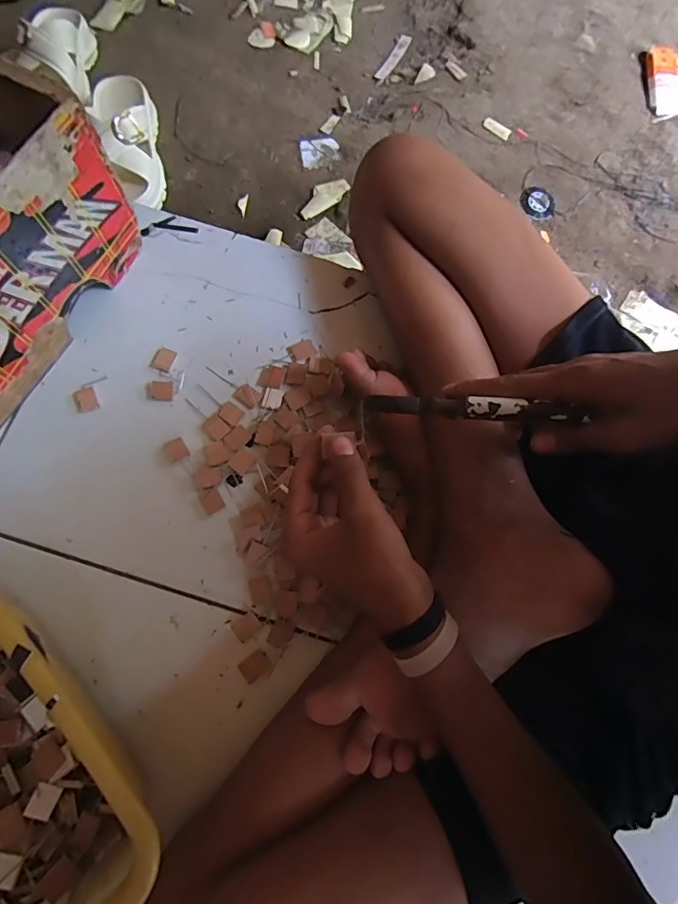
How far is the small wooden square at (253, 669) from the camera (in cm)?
44.2
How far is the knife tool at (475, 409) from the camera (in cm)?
34.0
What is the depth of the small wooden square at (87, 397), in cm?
49.8
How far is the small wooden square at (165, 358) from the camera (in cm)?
51.8
